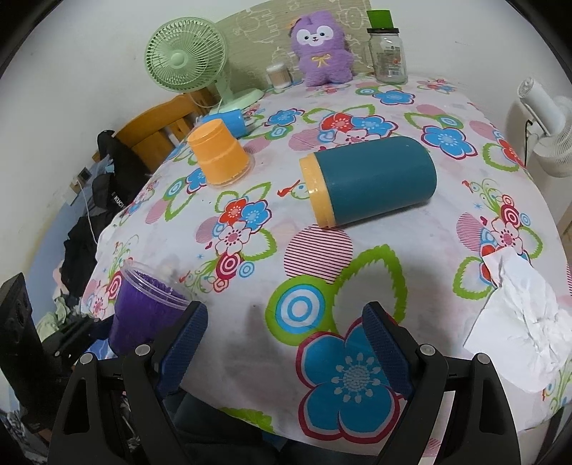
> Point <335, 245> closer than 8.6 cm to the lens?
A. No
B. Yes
A.
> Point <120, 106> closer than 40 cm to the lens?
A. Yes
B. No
B.
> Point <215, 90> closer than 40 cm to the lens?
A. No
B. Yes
A.
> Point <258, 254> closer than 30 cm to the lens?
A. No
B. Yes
B.
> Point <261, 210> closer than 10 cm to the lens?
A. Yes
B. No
B.
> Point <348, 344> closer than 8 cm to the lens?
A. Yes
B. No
B.
